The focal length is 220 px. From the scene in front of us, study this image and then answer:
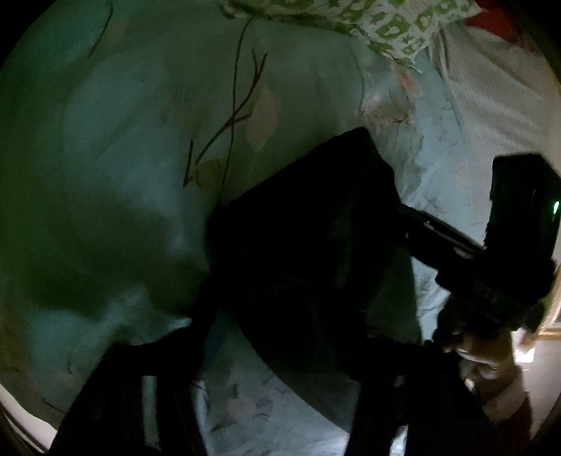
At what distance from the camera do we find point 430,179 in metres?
0.251

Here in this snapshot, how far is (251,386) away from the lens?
0.120 meters

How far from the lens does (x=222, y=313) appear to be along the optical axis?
107 mm

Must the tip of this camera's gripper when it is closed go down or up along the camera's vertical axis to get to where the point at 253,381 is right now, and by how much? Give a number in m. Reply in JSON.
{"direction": "down", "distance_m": 0.064}

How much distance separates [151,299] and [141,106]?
0.290 ft

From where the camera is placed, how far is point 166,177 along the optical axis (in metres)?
0.083

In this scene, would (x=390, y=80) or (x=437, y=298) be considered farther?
(x=437, y=298)

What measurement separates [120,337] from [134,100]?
4.35 inches

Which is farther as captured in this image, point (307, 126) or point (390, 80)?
point (390, 80)

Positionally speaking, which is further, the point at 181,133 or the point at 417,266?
the point at 417,266

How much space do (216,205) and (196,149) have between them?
1.09 inches

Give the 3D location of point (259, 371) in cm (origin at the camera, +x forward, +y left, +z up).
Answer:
(12.4, 1.2, -9.1)

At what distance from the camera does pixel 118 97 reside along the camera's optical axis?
6.2 cm

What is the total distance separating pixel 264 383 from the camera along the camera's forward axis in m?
0.126

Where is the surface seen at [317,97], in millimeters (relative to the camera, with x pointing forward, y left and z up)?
(128, -28, 97)

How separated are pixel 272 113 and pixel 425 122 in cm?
28.9

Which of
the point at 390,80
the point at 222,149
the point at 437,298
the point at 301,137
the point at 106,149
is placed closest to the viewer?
the point at 106,149

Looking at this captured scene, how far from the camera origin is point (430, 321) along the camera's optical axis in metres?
0.289

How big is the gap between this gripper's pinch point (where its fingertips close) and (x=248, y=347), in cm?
4.0

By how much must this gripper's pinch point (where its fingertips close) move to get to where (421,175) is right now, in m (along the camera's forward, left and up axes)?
(0.105, -0.193, 0.115)

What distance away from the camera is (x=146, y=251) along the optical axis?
0.081 metres

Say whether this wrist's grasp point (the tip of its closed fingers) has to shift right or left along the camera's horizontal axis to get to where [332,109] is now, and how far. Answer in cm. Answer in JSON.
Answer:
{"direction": "right", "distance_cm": 4.1}

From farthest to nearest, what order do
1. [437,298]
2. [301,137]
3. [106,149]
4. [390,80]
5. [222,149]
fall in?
[437,298] > [390,80] > [301,137] > [222,149] > [106,149]

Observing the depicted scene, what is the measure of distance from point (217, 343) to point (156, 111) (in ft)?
0.403

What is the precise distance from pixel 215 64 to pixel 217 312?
13.1 centimetres

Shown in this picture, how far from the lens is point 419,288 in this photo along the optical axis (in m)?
0.249

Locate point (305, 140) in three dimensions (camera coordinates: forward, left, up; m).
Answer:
(0.127, -0.018, 0.059)
